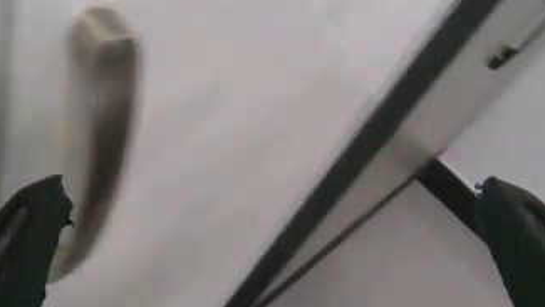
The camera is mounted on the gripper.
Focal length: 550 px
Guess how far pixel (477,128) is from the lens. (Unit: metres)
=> roughly 1.037 metres
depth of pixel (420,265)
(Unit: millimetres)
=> roughly 1003 millimetres
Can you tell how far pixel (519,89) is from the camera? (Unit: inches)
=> roughly 38.5 inches
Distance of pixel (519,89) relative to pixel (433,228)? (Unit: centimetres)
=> roughly 29.4 centimetres
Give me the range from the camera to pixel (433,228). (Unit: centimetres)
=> roughly 107.8 centimetres
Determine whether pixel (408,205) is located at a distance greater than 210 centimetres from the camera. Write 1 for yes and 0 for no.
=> 0
